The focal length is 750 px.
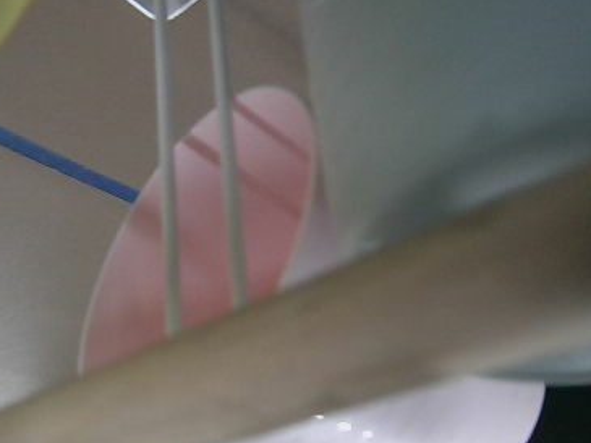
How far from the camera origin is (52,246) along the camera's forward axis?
367 millimetres

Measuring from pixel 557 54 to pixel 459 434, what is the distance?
0.302 ft

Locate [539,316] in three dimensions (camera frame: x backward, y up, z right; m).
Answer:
(-0.058, -0.007, 0.018)

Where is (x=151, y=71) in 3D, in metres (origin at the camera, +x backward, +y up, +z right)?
(-0.274, 0.054, -0.053)

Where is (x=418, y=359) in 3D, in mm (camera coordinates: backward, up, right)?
(-62, -11, 10)

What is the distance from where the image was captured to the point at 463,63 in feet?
0.262

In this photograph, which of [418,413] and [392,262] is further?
[418,413]

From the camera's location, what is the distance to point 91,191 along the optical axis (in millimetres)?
331

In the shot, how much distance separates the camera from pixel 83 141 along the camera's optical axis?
0.989 feet

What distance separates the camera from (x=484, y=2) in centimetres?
8.2

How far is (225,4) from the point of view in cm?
25.0

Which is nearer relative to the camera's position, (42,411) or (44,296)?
(42,411)

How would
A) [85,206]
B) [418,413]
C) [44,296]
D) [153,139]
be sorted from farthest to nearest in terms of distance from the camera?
[44,296]
[85,206]
[153,139]
[418,413]

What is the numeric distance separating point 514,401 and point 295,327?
103 mm

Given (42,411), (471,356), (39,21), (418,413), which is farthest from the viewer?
(39,21)

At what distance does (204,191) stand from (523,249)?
0.119 m

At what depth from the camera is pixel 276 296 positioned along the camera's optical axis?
0.231ft

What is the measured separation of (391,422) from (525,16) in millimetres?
80

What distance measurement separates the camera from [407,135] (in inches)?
3.22

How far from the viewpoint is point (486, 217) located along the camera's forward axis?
6.1 centimetres

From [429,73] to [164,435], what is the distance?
0.047 metres

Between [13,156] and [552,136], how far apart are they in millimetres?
272
